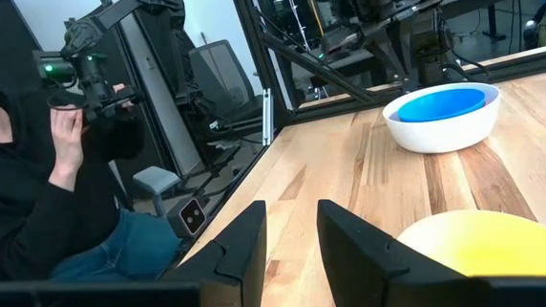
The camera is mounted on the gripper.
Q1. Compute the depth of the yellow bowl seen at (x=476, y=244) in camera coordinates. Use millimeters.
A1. Somewhere near 261 millimeters.

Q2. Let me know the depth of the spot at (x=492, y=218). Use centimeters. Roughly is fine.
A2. About 26 centimeters.

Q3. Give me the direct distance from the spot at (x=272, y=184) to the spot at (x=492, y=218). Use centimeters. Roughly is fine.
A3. The distance is about 32 centimeters.

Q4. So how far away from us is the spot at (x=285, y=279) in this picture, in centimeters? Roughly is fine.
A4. 32 centimeters or so.

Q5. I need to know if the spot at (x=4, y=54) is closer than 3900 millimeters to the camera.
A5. Yep

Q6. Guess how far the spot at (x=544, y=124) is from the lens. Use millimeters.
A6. Somewhere near 417 millimeters.

